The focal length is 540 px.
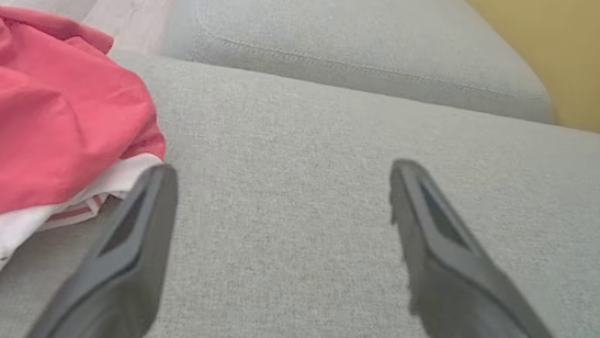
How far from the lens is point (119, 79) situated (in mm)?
322

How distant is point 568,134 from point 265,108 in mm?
318

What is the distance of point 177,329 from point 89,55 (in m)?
0.171

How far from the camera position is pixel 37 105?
26.7cm

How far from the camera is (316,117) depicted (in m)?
0.452

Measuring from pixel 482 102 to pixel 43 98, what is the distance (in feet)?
1.960

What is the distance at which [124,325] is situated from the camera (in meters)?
0.082

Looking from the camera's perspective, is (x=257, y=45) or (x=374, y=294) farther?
(x=257, y=45)

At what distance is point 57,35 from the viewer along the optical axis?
1.121ft

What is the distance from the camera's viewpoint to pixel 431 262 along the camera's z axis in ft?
0.274

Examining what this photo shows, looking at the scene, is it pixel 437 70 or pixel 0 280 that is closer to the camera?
pixel 0 280

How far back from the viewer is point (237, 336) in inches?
10.81

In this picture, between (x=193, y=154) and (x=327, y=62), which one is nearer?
(x=193, y=154)

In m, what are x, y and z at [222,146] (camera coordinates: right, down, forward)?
(-0.057, -0.017, 0.388)

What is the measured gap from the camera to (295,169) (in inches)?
15.19

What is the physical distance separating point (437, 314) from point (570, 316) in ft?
0.979

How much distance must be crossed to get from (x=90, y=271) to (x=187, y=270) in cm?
21.7

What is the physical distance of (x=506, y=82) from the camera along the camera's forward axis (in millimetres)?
748

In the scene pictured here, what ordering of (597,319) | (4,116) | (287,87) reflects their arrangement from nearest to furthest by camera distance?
1. (4,116)
2. (597,319)
3. (287,87)

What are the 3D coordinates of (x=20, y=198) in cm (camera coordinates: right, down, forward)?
(-13.2, 1.4, 25.0)

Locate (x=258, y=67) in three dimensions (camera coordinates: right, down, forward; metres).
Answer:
(-0.053, -0.126, 0.654)

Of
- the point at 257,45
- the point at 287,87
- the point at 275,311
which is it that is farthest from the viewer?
the point at 257,45

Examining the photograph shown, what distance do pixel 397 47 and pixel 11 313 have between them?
0.577 m
